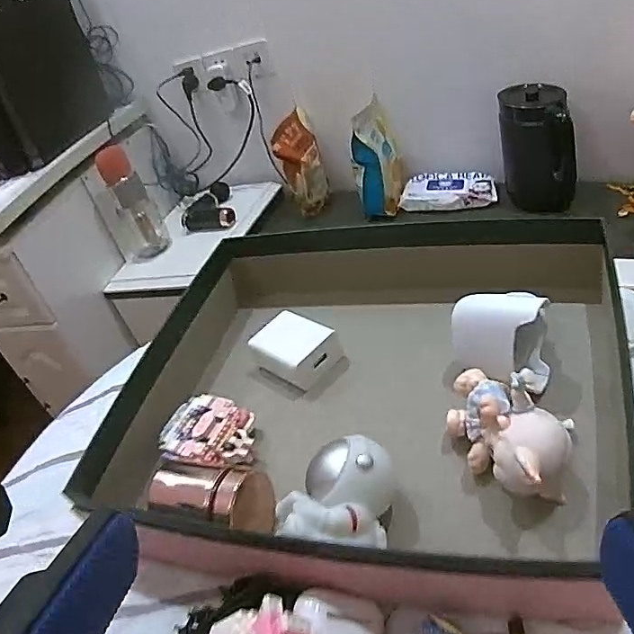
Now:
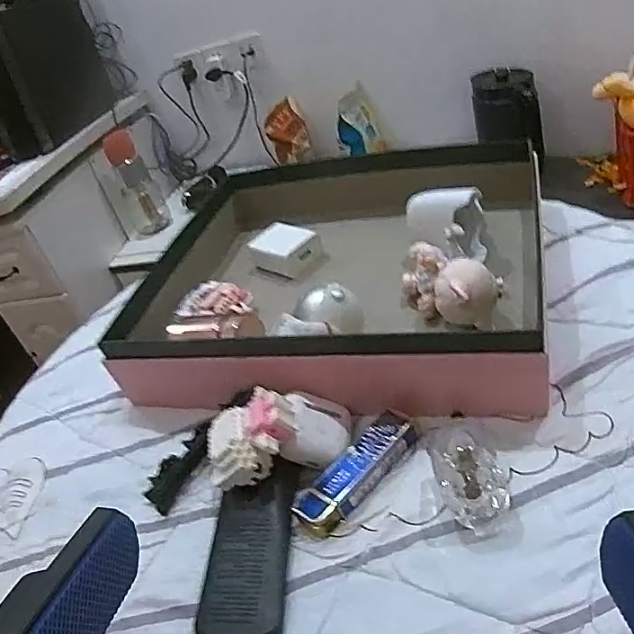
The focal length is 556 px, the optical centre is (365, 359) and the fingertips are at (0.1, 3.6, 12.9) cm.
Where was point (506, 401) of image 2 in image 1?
[574, 610]
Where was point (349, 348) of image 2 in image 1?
[381, 559]
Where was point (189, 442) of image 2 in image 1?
[184, 631]
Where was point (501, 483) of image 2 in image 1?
out of view
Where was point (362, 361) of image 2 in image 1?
[398, 570]
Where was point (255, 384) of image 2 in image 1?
[265, 581]
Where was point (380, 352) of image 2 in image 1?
[420, 566]
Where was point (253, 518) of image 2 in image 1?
out of view
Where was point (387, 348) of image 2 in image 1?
[428, 564]
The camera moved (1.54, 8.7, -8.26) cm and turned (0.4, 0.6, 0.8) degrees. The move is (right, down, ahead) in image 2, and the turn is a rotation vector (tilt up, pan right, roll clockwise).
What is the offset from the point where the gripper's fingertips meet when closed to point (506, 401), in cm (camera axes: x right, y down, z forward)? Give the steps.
Match in image 1: (574, 610)
Lens distortion: too large to triangulate
Estimated depth ≈ 29.2 cm
Right of the camera ≈ 7.6 cm
Down from the camera ≈ 2.3 cm
Offset = (right, down, depth) - fingertips = (7.6, 2.3, 29.2) - (0.1, 3.6, 12.9) = (7.5, -1.3, 16.3) cm
Between the fingers? no
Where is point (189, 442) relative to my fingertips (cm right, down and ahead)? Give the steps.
Match in image 1: (184, 631)
Lens distortion: too large to triangulate
Estimated depth ≈ 32.1 cm
Right of the camera ≈ -10.6 cm
Down from the camera ≈ 5.0 cm
Offset = (right, down, depth) - fingertips = (-10.6, 5.0, 32.1) - (0.1, 3.6, 12.9) = (-10.7, 1.4, 19.2) cm
Between the fingers? no
